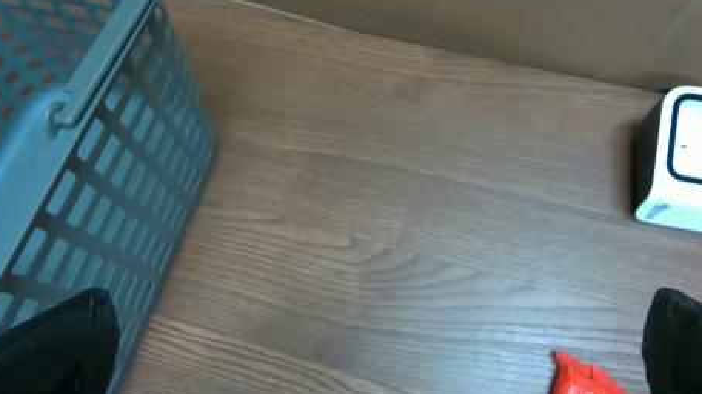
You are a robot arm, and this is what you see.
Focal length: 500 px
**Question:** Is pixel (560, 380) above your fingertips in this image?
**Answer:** no

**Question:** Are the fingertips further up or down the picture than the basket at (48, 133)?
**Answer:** down

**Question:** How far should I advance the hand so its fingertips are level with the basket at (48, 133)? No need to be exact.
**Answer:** 172 millimetres

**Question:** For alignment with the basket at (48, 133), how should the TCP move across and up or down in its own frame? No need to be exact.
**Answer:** 175 millimetres to the left / 43 millimetres down

